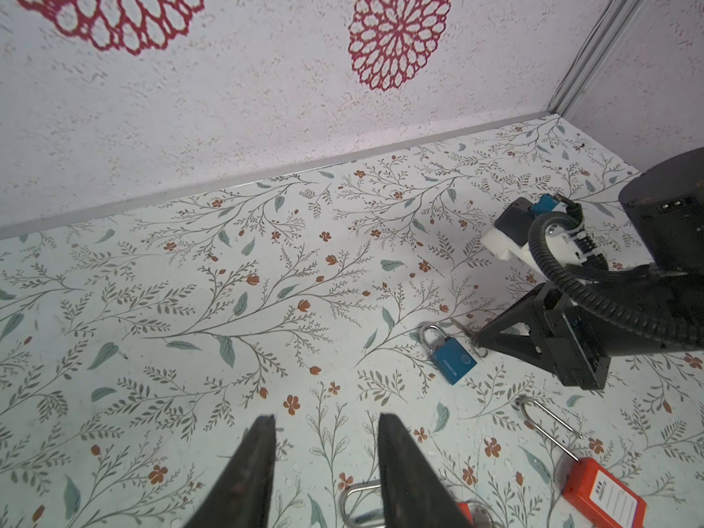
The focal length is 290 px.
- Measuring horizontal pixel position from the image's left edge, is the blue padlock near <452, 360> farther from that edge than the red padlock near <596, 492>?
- no
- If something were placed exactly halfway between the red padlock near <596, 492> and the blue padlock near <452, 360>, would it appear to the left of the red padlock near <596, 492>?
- yes
